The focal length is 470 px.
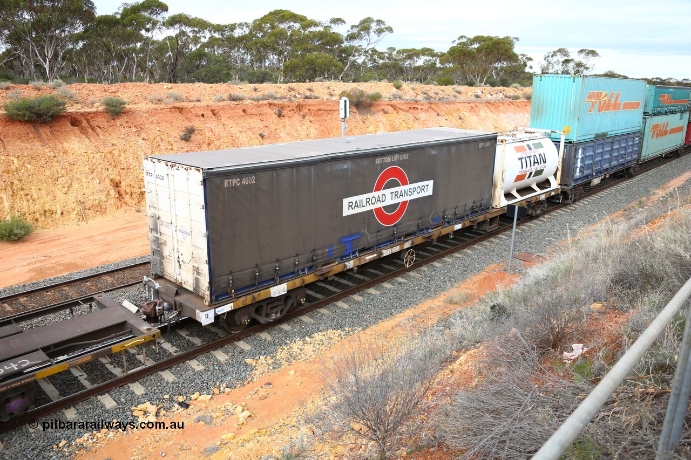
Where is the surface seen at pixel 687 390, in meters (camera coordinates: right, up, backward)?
(1.81, -0.85, -2.49)

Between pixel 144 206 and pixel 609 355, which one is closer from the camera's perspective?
pixel 609 355

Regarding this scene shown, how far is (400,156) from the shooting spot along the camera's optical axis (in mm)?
11672

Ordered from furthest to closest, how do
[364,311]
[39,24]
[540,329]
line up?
[39,24] → [364,311] → [540,329]

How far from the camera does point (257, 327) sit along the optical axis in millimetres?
9734

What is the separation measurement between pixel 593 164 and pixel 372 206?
47.8 feet

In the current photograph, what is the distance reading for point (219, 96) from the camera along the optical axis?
88.3 feet

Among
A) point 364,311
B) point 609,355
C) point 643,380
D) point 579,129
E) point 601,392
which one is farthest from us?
point 579,129

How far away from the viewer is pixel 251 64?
5297 centimetres

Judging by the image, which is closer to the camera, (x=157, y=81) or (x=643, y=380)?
(x=643, y=380)

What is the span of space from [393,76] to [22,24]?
50465 millimetres

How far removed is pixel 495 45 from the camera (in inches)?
2468

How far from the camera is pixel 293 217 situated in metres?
9.50

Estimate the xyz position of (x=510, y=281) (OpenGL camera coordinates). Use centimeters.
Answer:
(430, -135, -1230)

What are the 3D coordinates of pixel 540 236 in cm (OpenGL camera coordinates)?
(661, -22, -1602)

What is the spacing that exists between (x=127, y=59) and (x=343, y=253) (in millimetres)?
39211

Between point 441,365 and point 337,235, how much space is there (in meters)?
4.22

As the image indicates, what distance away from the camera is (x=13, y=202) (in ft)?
56.5

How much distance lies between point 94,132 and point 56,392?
52.3 ft

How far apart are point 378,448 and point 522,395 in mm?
1663

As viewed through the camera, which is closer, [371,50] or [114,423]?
[114,423]

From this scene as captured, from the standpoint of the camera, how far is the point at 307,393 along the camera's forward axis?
7.80m

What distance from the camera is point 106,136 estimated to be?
20.7 meters
